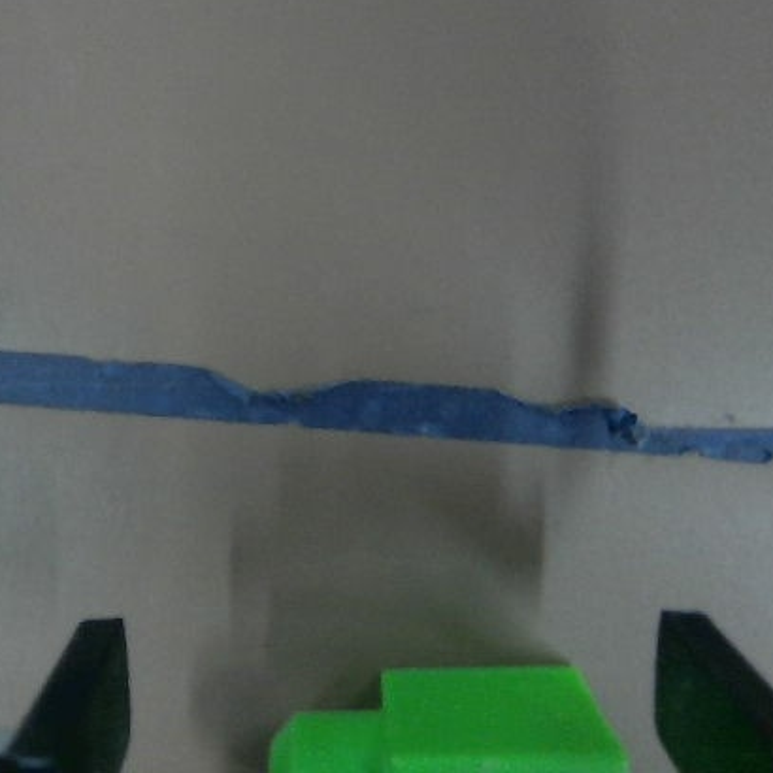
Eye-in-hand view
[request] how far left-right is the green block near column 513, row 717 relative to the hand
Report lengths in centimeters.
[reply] right: 2
